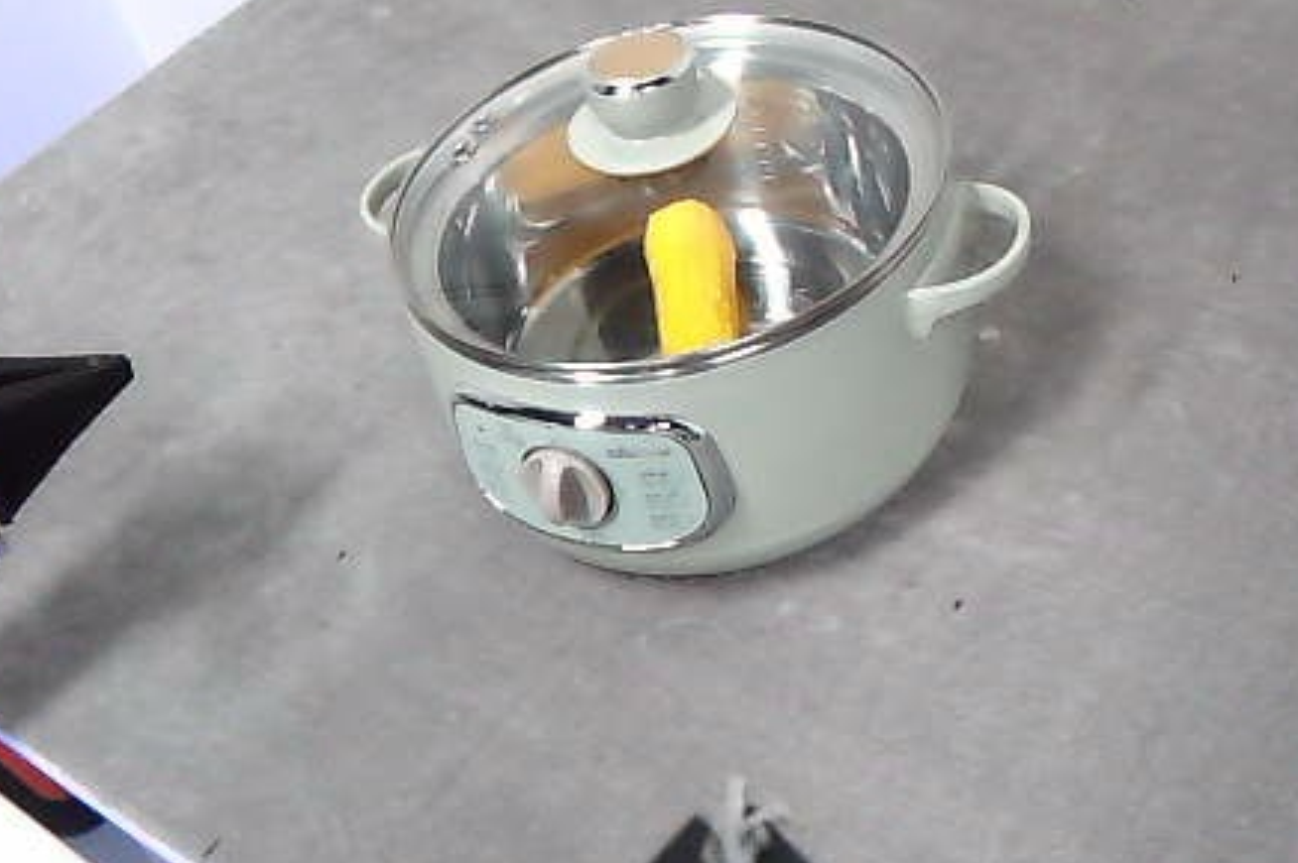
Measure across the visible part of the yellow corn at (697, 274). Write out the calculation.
True size ≈ 3.9 cm
Edges: (651, 282), (736, 268)
Size in pixels = √((736 − 651)² + (282 − 268)²) = 86 px
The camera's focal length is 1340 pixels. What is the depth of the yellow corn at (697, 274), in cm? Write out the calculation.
Depth = focal length × true size / size in pixels = 1340 × 3.9 / 86 = 60.8 cm
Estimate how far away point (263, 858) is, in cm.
54.7
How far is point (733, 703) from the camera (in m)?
0.556
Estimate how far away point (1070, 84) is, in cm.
77.5
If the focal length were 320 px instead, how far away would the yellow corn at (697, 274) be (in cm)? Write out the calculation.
Depth = focal length × true size / size in pixels = 320 × 3.9 / 86 = 14.5 cm
